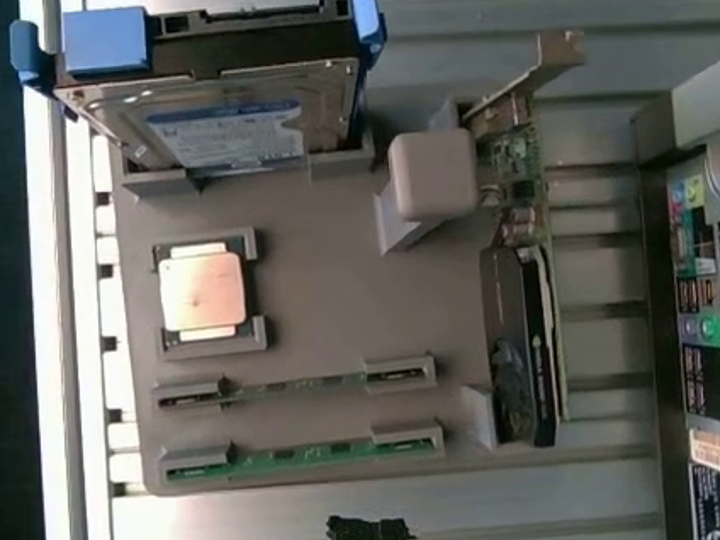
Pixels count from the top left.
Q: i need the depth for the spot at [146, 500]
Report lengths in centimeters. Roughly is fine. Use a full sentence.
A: Relative to the camera, the spot at [146, 500] sits at a depth of 36 centimeters.
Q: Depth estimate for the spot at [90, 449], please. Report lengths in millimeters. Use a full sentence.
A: Along the camera's viewing axis, the spot at [90, 449] is 358 millimeters out.
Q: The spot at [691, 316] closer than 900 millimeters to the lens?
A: yes
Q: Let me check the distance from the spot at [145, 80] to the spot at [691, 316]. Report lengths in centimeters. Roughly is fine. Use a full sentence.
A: The 3D distance between the spot at [145, 80] and the spot at [691, 316] comes to 29 centimeters.
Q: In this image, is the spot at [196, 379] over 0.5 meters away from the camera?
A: no
